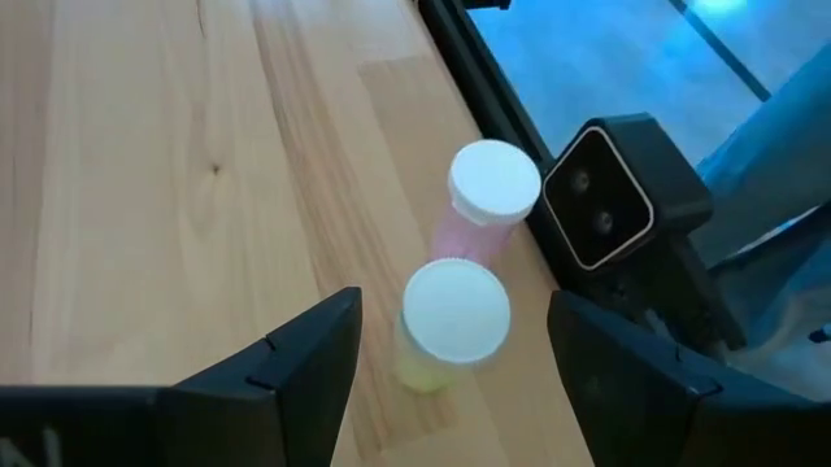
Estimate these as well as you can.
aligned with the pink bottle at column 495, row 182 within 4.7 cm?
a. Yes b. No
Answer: a
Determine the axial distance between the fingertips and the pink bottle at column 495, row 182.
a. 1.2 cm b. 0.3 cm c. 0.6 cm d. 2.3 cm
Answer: d
